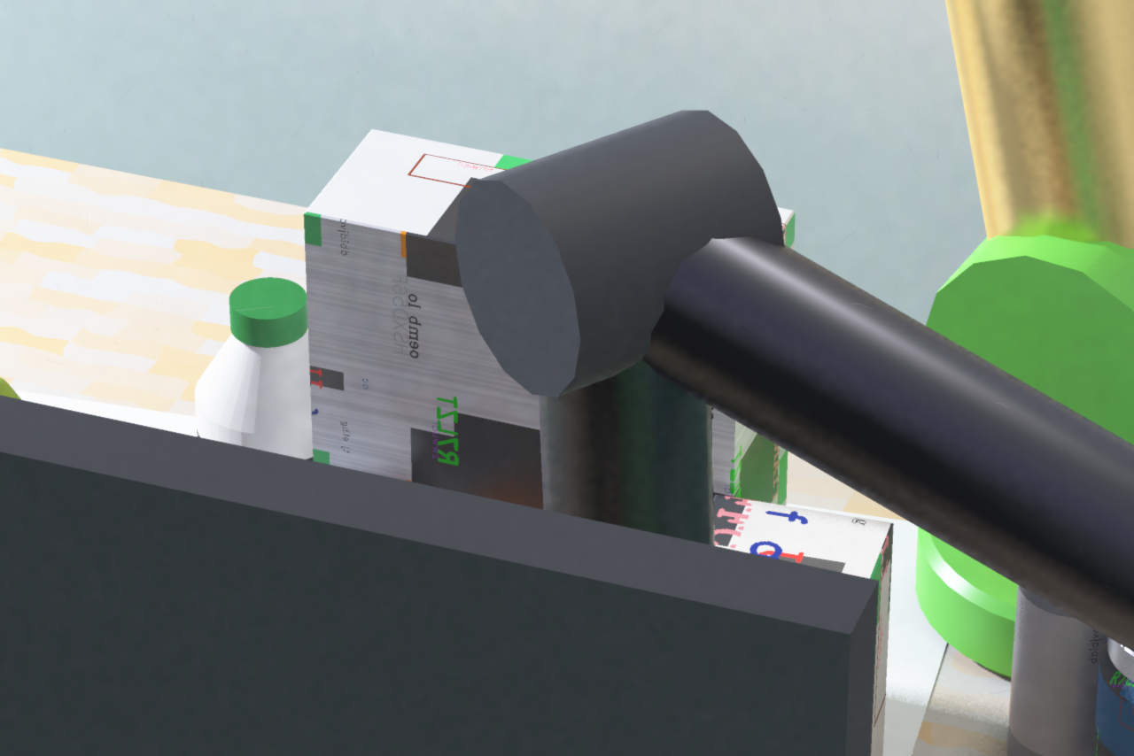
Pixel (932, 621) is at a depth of 1.8 metres.
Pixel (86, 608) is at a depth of 1.0 metres.
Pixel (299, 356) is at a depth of 1.8 metres.
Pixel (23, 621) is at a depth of 1.0 metres.
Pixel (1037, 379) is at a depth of 1.7 metres.
